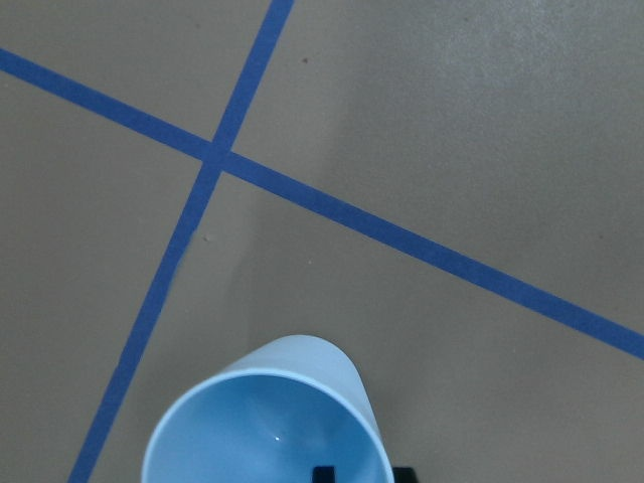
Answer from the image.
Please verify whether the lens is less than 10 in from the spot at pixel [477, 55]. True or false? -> True.
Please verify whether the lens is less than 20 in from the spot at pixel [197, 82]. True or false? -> True.
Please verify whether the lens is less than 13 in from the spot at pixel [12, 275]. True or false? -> True.
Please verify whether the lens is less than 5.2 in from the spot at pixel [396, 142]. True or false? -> False.
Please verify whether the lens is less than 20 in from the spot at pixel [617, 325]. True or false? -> True.
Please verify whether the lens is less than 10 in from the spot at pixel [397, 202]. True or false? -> True.
